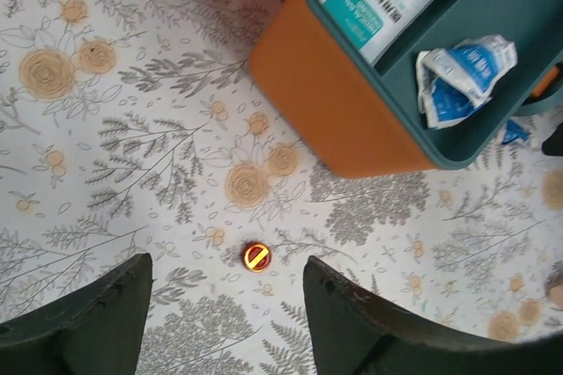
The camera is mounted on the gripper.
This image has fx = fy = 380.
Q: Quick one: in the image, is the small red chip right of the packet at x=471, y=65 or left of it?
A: left
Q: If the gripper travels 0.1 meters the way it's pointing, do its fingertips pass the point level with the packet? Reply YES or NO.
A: NO
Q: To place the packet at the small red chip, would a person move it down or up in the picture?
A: down
